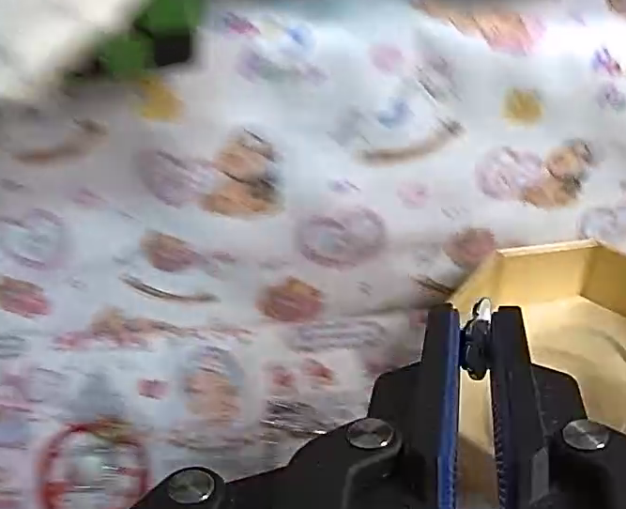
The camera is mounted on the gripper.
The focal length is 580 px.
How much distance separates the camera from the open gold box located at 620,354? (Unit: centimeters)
23.4 centimeters, roughly.
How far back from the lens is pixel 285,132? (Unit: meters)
It's roughly 0.197 meters from the lens.
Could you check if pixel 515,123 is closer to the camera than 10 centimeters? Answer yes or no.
No
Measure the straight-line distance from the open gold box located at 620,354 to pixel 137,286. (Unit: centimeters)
Close to 21.9 centimeters.
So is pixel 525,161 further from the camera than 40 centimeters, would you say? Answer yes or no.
No
